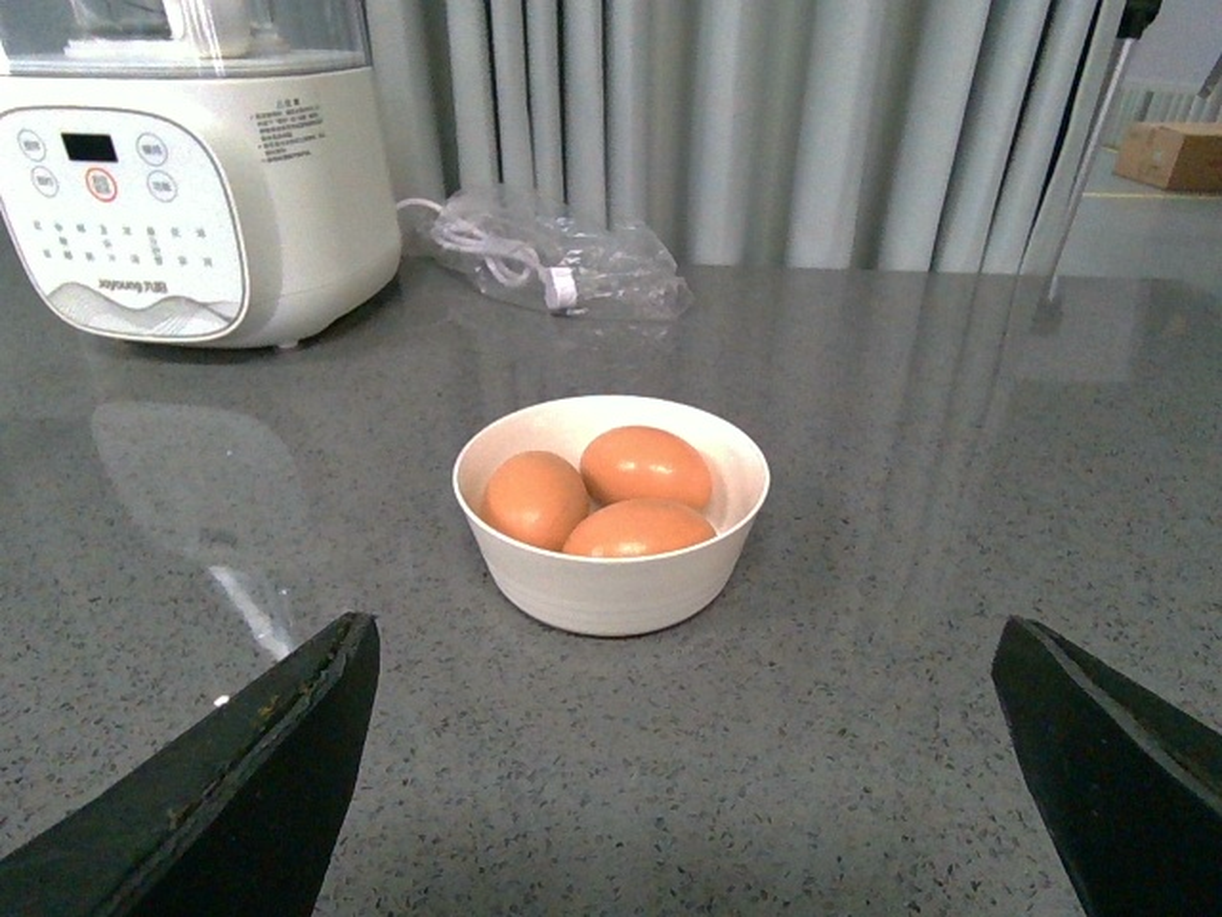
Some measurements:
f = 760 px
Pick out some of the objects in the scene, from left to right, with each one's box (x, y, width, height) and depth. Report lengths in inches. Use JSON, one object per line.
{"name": "white kitchen appliance", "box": [0, 0, 401, 348], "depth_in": 16.5}
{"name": "grey curtain", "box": [369, 0, 754, 273], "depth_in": 25.7}
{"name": "white power cable", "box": [397, 199, 180, 114], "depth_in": 25.1}
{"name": "clear plastic bag", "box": [399, 185, 292, 136], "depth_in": 24.8}
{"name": "white bowl", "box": [453, 395, 316, 241], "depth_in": 10.2}
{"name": "brown egg", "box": [479, 451, 111, 99], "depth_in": 11.2}
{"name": "brown egg", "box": [563, 499, 153, 59], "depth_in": 10.4}
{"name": "brown egg", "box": [580, 426, 132, 84], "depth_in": 12.4}

